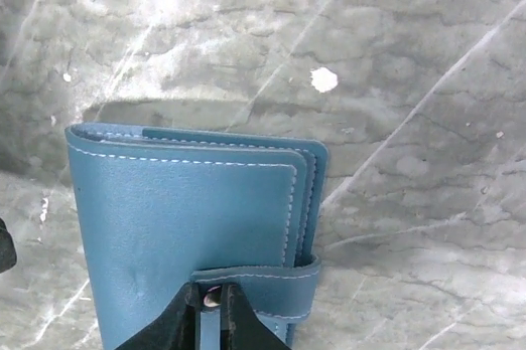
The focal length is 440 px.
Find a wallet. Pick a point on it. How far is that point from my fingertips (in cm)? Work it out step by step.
Where the fingertips would meet: pixel (213, 294), depth ≈ 14.9 cm
Wallet: pixel (196, 200), depth ≈ 13.1 cm
Ahead = object depth - fingertip depth = 13.1 - 14.9 = -1.8 cm
Right of the fingertips ≈ -0.4 cm
Down from the fingertips ≈ -3.0 cm
Total distance = √(ahead² + right² + down²) = √((-1.8)² + (-0.4)² + (-3.0)²) = 3.5 cm
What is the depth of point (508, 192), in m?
0.14
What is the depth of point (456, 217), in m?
0.15
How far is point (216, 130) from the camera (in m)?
0.14
